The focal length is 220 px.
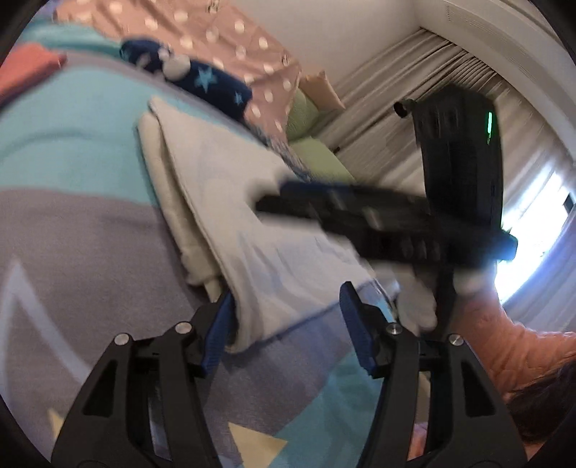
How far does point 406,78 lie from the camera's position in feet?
4.268

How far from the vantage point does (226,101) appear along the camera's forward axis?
0.442 metres

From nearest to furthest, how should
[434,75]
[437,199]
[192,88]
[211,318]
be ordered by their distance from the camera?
[211,318], [437,199], [192,88], [434,75]

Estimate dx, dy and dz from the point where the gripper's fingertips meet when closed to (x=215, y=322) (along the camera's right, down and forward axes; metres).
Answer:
(-0.029, 0.004, -0.049)

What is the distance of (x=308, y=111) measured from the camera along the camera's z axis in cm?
146.3

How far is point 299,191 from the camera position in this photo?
12.4 centimetres

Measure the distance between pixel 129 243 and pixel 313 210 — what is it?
0.111 m

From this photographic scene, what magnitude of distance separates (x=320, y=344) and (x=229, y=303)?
0.429ft

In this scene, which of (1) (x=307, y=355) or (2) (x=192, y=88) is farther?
(2) (x=192, y=88)

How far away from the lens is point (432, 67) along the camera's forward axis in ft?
3.838

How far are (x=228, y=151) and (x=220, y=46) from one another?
965 mm

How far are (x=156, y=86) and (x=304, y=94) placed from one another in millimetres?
1374

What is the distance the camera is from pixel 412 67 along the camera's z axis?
1267 millimetres

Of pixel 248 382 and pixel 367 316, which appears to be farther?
pixel 248 382

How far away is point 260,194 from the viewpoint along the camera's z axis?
128 millimetres

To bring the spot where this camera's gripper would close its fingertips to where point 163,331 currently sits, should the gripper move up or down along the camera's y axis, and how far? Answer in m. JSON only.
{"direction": "down", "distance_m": 0.021}

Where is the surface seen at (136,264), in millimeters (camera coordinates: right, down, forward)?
(-89, 22, 107)

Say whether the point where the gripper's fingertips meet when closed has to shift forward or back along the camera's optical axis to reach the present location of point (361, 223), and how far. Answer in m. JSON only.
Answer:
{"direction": "back", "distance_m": 0.041}

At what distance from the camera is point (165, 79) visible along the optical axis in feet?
1.140

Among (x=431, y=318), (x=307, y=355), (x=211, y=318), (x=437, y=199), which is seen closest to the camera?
(x=211, y=318)

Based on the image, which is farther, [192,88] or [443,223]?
[192,88]

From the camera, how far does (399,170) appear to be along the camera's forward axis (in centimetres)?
135.7

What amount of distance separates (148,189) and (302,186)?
0.390ft

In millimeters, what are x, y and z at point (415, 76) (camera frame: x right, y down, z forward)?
(1044, -1236, 1259)

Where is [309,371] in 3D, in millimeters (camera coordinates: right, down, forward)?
(19, 121, 159)

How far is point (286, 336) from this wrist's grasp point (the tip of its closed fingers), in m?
0.068

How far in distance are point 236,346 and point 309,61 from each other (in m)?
1.758
